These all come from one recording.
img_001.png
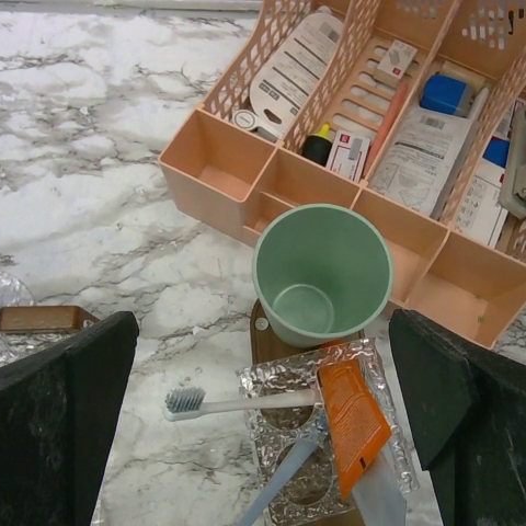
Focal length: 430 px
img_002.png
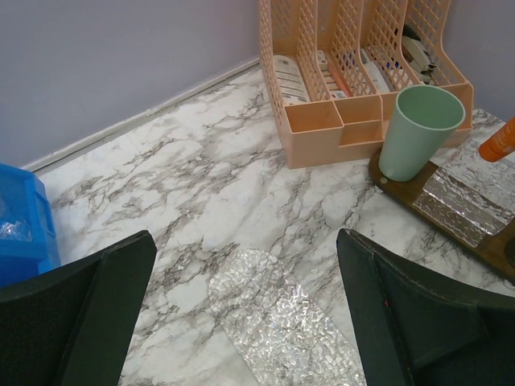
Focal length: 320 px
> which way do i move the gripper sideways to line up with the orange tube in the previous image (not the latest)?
right
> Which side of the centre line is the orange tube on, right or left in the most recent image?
right
